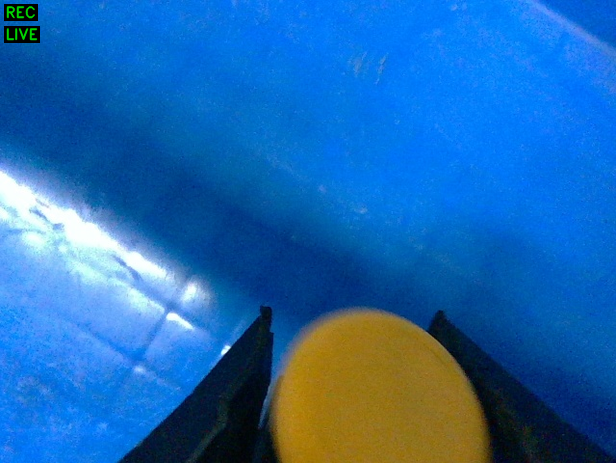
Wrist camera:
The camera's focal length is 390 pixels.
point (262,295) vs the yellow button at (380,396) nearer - The yellow button at (380,396)
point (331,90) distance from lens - 14.0 cm
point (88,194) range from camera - 13.4 cm
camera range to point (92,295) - 12.9 cm
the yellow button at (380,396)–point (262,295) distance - 7.2 cm
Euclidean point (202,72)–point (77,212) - 6.6 cm
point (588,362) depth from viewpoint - 13.3 cm
